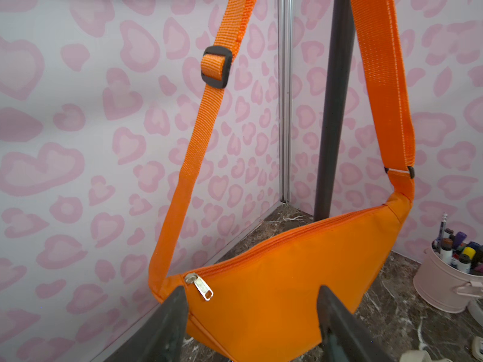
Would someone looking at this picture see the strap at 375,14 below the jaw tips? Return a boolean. False.
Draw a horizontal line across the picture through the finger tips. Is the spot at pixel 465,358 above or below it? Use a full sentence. The spot at pixel 465,358 appears below the finger tips in the picture.
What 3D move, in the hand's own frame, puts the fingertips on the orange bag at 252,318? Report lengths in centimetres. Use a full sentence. Using the gripper's own axes, the move from the fingertips to the orange bag at 252,318 is 0.2 cm to the right, 15.4 cm down and 8.1 cm forward.
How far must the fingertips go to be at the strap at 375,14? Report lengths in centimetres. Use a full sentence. Measured from the fingertips, the strap at 375,14 is 18.5 cm away.
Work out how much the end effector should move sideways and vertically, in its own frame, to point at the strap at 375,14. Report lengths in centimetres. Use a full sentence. The in-plane displacement from the gripper axis to the strap at 375,14 amounts to 8.6 cm to the right and 12.1 cm up.
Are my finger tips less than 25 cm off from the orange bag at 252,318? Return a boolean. True
